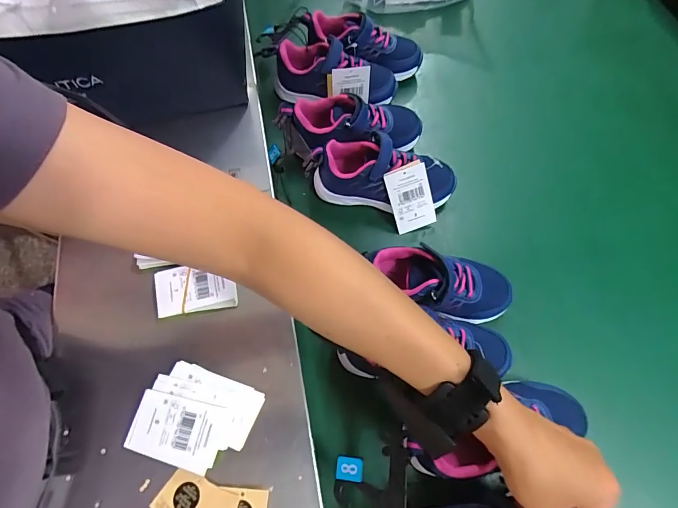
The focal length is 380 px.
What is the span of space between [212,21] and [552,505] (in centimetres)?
51.9

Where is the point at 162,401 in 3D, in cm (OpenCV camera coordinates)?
(-16.0, 13.4, 34.7)

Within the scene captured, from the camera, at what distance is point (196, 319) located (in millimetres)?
625

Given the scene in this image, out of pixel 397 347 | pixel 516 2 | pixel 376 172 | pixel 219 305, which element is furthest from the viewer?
pixel 516 2

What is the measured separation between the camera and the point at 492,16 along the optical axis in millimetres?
637

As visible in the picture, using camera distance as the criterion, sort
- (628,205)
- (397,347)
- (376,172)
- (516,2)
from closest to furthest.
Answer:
(397,347), (376,172), (628,205), (516,2)

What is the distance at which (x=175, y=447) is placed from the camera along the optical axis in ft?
1.102

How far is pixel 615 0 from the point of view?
0.655m

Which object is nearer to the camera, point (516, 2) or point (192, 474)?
point (192, 474)

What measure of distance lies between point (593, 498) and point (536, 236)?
0.434m

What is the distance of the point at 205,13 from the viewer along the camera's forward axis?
1.308 feet

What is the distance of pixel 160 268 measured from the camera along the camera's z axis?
16.04 inches

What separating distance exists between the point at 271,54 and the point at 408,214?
0.284 metres

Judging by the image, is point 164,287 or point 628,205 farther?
point 628,205

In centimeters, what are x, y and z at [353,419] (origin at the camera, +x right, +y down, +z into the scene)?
(1.5, 16.6, 38.3)

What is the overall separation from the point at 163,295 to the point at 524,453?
1.138ft

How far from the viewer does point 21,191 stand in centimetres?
16.4

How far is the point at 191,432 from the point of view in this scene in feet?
1.113

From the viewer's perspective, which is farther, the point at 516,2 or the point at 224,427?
the point at 516,2

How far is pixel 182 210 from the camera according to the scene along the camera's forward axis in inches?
8.17

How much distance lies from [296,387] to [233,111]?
0.514m

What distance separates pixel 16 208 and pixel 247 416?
25.8cm

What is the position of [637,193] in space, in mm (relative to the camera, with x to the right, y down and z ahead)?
(446, -90, 572)
